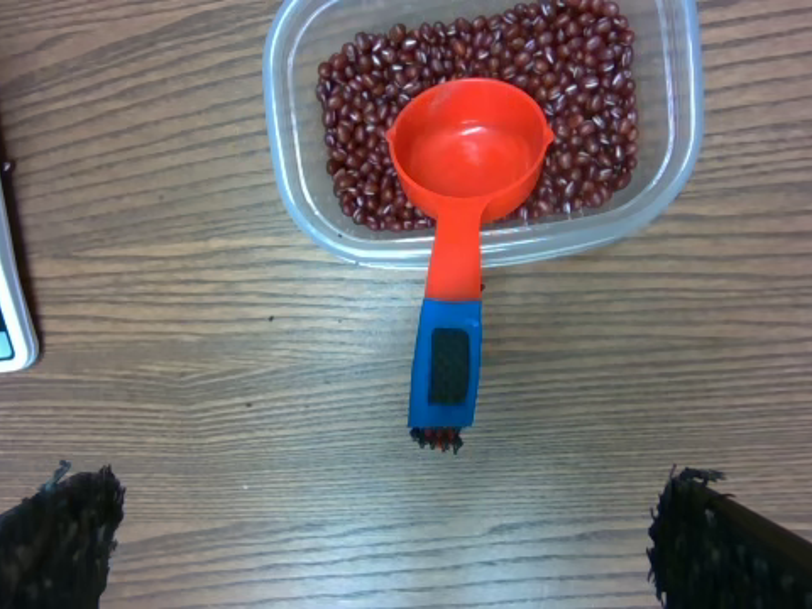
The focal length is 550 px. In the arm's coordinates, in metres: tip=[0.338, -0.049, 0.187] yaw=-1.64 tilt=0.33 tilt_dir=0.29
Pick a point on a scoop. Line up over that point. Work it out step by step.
Scoop: pixel (471, 136)
Where the gripper would land: (427, 369)
Offset right in the image ≈ 0.014 m
Offset up in the image ≈ 0.089 m
Image right, in the arm's axes = (cos(yaw), sin(yaw)) = (cos(-1.64), sin(-1.64)) = (-0.069, -0.998)
Image up, in the arm's axes = (-sin(yaw), cos(yaw)) = (0.998, -0.069)
Move = offset right × image right + offset up × image up = 0.014 × (-0.069, -0.998) + 0.089 × (0.998, -0.069) = (0.088, -0.020) m
Goal = tip + move = (0.338, -0.049) + (0.088, -0.020) = (0.426, -0.069) m
Distance to move = √(0.088² + (-0.020)²) = 0.090 m
Lined up already (within 0.02 m)? 0.090 ≥ 0.02, so no
